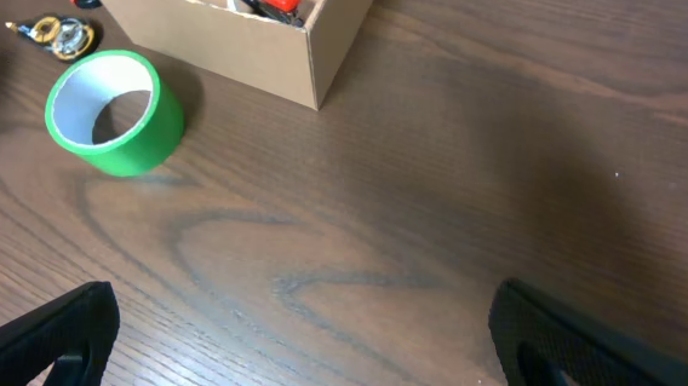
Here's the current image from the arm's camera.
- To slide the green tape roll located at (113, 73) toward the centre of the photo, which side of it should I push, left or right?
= left
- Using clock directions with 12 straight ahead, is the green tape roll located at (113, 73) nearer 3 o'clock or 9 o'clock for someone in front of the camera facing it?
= 3 o'clock
